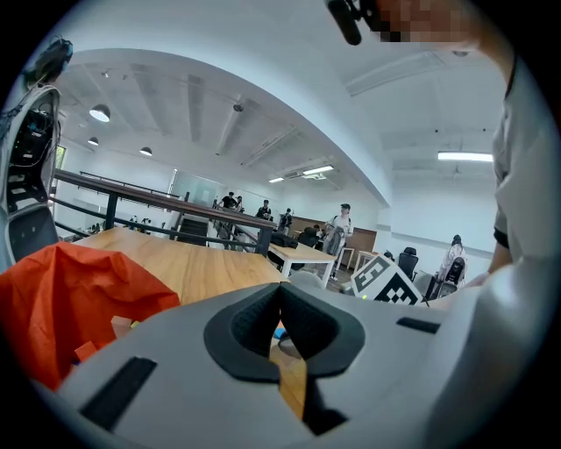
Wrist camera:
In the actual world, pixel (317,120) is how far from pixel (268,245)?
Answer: 1.48 metres.
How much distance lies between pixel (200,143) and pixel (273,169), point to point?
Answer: 3.30 metres.
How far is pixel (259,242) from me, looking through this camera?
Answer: 1.23 metres.
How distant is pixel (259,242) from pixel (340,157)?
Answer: 1.69 metres.
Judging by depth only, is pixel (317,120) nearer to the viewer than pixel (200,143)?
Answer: Yes.
